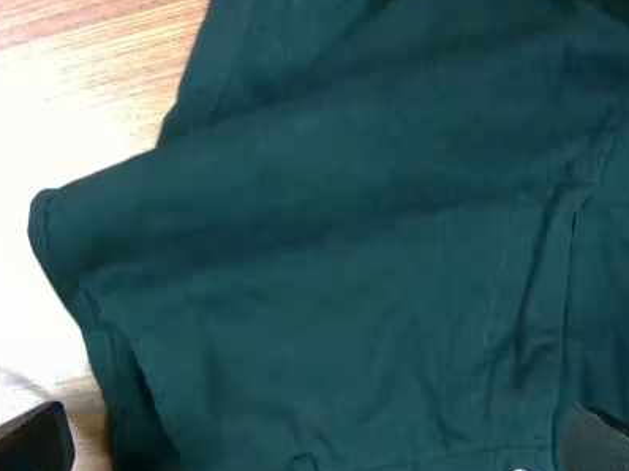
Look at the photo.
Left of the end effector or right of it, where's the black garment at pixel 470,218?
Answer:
The black garment at pixel 470,218? right.
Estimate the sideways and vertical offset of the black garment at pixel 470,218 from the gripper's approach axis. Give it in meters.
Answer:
The gripper should go 0.077m right and 0.034m down.
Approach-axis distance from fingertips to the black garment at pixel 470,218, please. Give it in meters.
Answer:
Roughly 0.189m ahead of the tips.
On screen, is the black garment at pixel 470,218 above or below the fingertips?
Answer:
The black garment at pixel 470,218 appears above the fingertips in the picture.
